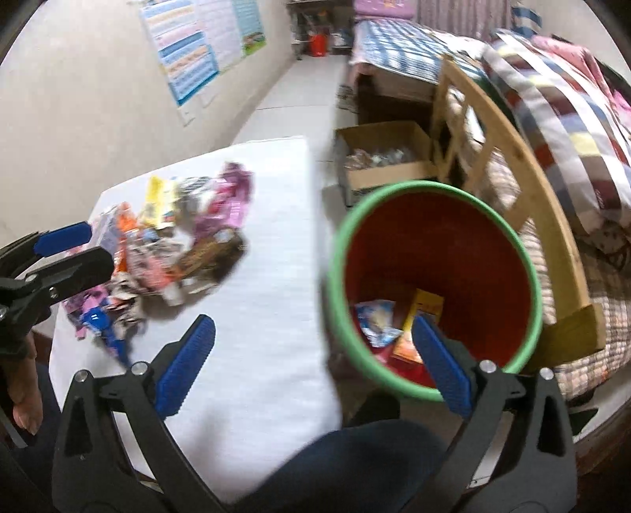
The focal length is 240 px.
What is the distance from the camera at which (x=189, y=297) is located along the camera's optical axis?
0.263 m

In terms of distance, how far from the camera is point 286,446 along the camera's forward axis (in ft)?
0.557

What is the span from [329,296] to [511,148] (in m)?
0.352

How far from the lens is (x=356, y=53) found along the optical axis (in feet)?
2.192

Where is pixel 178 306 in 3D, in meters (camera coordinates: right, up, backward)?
(-0.167, -0.072, -0.257)

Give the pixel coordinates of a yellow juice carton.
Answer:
(426,308)

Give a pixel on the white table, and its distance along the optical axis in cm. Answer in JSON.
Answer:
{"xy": [268, 276], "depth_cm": 26.6}

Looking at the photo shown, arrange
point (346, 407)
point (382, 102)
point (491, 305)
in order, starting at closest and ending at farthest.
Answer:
1. point (491, 305)
2. point (346, 407)
3. point (382, 102)

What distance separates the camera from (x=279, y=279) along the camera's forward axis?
26.3 cm

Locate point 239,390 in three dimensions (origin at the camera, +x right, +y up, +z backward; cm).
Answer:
(-7.5, -14.1, -20.3)

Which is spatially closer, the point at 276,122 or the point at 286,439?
the point at 286,439

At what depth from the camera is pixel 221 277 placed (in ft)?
0.889

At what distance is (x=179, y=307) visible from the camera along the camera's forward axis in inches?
10.10

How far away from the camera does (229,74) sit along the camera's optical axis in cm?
106.4

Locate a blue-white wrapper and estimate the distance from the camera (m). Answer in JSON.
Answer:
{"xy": [377, 320], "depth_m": 0.400}

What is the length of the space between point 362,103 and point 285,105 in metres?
0.881

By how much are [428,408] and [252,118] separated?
65.90 inches

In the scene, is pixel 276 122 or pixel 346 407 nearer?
pixel 346 407

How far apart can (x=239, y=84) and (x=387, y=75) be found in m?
1.013

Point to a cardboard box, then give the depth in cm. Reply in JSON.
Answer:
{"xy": [383, 158], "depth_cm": 78.8}

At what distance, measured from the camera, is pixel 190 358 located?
81 mm
